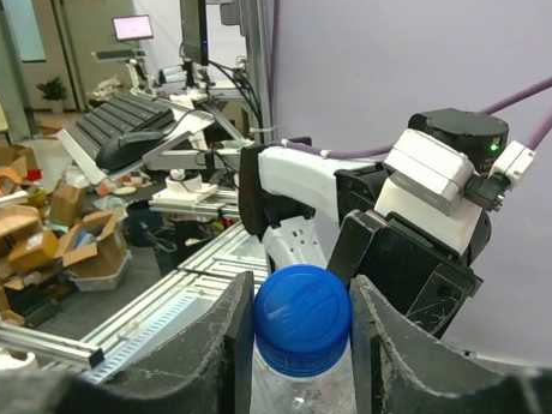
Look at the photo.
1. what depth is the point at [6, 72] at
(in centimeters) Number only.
518.9
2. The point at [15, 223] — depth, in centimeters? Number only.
262.3
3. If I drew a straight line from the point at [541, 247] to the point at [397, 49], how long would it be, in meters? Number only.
0.380
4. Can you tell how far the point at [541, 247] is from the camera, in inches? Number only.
27.7
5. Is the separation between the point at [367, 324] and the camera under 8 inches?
Yes
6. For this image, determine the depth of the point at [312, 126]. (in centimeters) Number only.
80.7
